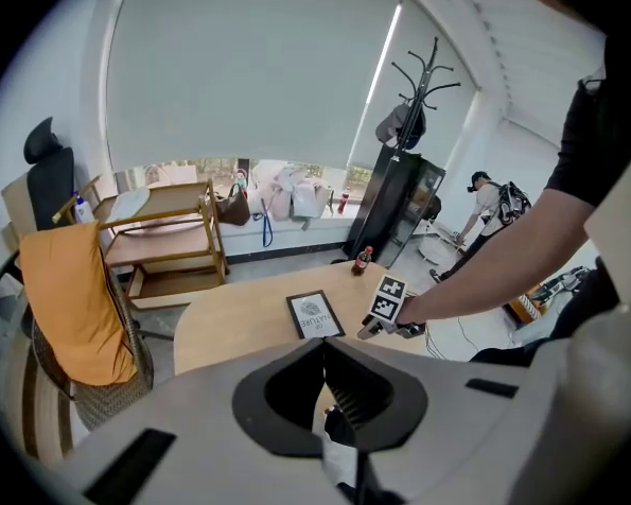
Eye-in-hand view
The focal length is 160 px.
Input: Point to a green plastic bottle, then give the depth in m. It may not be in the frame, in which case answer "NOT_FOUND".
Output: NOT_FOUND
Input: I'd like the distance from the camera to the bottle located at (x=361, y=261). It may not be in the frame, in which case answer "NOT_FOUND".
Output: Measured from the camera, the bottle located at (x=361, y=261) is 0.697m away.
Input: Along the viewing direction, how far away is the spot at pixel (x=459, y=192)?
Output: The z-distance from the camera to the spot at pixel (x=459, y=192) is 1.883m.
